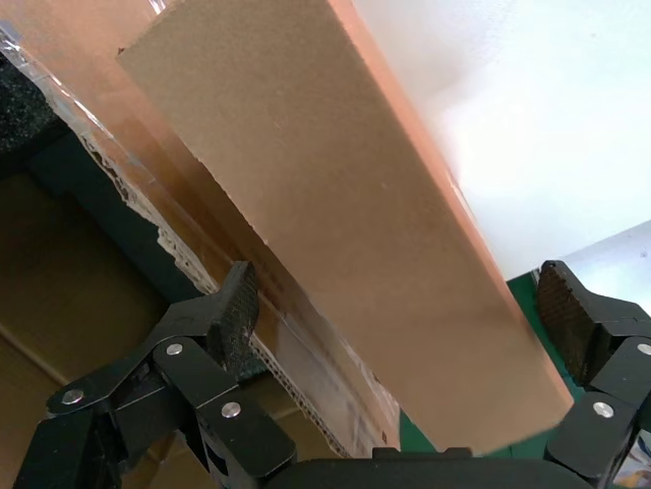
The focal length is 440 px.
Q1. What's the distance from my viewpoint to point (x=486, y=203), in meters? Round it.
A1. 0.40 meters

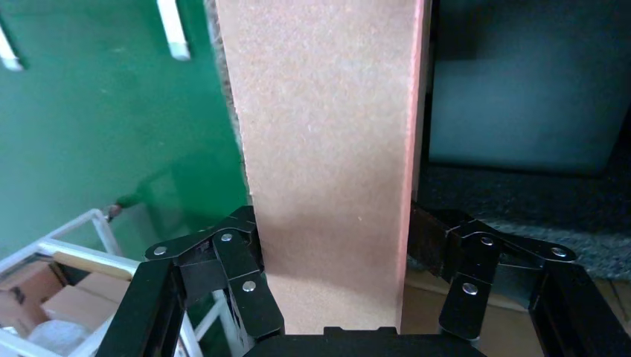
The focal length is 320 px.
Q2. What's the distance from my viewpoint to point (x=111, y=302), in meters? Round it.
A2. 1.00 meters

